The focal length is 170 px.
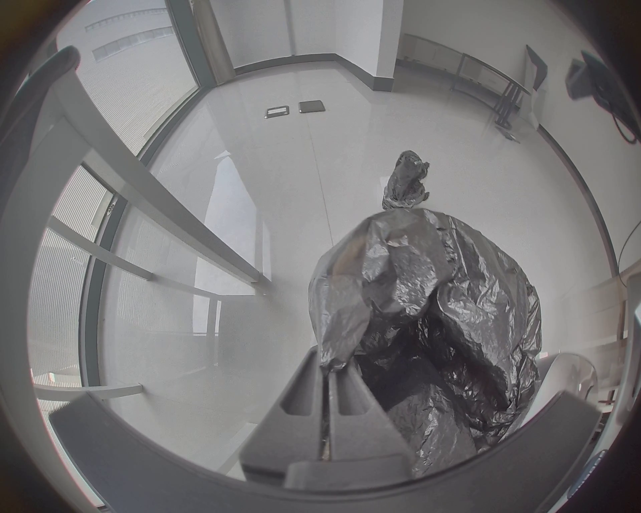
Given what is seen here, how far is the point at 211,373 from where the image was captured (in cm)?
29.5

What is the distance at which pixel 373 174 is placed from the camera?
1.578ft

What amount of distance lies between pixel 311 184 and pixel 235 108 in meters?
0.865

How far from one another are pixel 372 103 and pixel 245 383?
1.220 metres

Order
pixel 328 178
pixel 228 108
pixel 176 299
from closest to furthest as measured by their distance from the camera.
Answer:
pixel 176 299 → pixel 328 178 → pixel 228 108

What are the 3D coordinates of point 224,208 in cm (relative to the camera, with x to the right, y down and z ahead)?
(-28.0, -14.2, 45.8)

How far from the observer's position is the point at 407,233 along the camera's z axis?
0.095m

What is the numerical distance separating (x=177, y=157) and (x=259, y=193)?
0.592m

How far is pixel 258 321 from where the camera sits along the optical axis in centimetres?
34.0

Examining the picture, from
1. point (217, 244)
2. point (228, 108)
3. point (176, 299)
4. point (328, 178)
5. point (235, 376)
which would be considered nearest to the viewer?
point (217, 244)

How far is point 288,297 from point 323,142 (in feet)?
1.770

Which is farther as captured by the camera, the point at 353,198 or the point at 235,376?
the point at 353,198

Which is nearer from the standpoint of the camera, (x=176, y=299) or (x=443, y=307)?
(x=443, y=307)

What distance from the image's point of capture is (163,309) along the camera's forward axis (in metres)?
0.348

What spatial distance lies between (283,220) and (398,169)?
11.35 inches

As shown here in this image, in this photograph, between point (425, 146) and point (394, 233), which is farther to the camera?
point (425, 146)

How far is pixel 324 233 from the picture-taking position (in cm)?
41.1

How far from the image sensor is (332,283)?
0.076m

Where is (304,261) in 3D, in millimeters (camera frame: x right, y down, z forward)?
(-36, 9, 387)

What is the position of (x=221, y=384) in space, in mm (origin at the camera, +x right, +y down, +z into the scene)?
(-211, 273, 287)

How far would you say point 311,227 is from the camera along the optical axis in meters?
0.419

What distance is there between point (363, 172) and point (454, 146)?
0.515 m

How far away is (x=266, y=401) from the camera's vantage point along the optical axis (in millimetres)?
276
